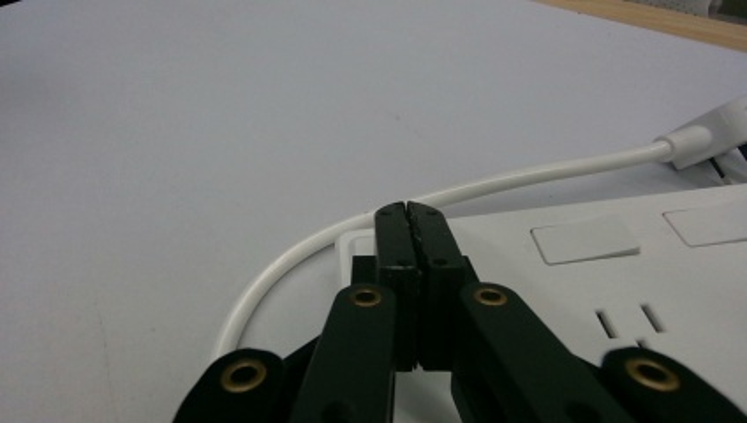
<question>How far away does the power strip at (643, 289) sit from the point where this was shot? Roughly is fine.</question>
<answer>Approximately 11 cm</answer>
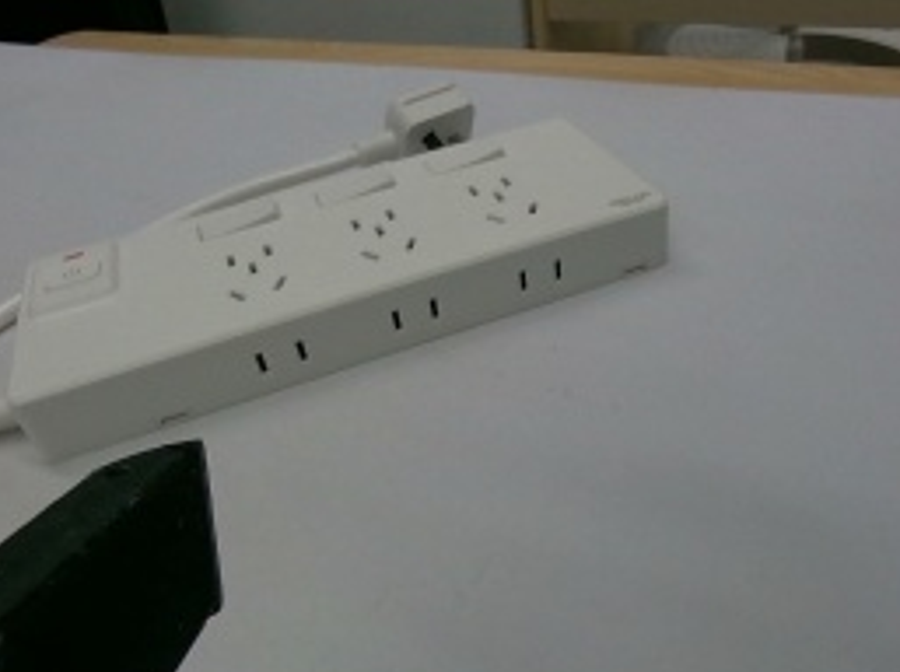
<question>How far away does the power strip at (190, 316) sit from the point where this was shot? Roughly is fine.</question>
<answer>Approximately 23 cm</answer>
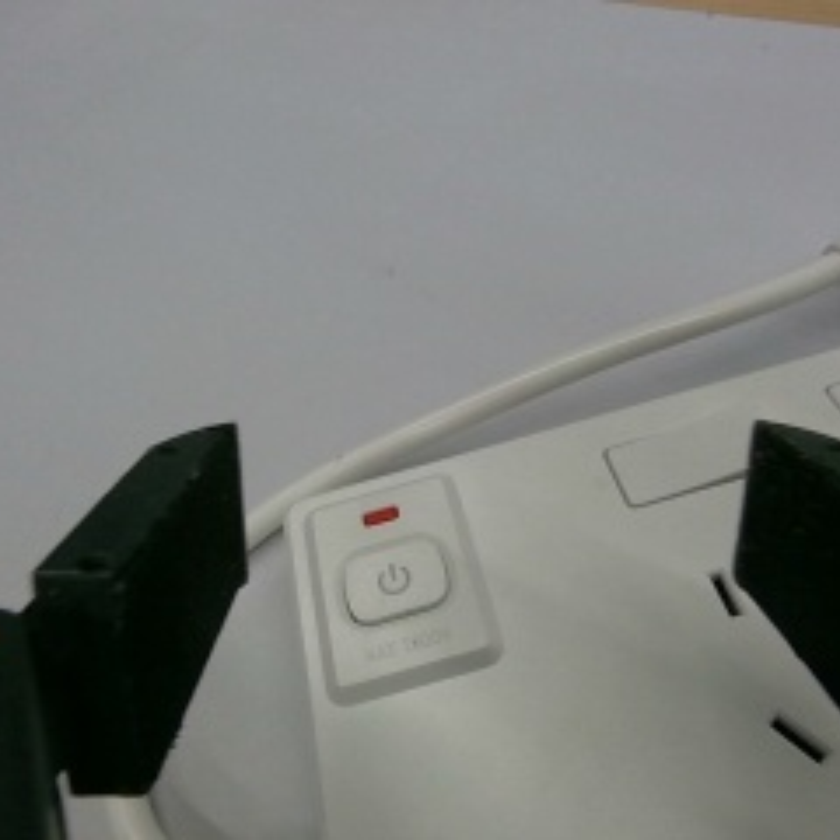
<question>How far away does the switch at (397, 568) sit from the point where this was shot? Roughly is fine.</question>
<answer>Approximately 13 cm</answer>
